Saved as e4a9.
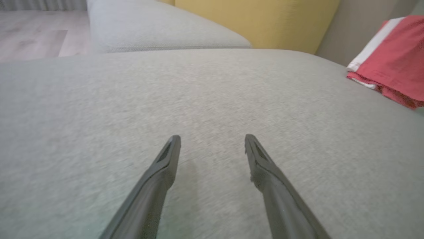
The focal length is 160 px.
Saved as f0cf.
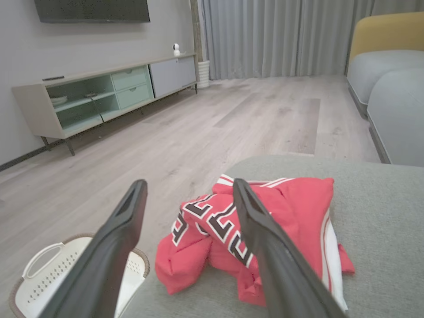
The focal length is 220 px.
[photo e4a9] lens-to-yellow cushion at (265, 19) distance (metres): 0.629
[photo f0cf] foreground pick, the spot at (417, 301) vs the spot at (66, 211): spot at (417, 301)
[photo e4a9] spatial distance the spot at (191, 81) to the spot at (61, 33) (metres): 2.066
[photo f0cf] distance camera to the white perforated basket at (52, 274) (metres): 0.510
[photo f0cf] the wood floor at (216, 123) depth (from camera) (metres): 1.793
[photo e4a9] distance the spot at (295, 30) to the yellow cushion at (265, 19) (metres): 0.121
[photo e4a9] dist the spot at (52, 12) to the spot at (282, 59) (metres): 3.262
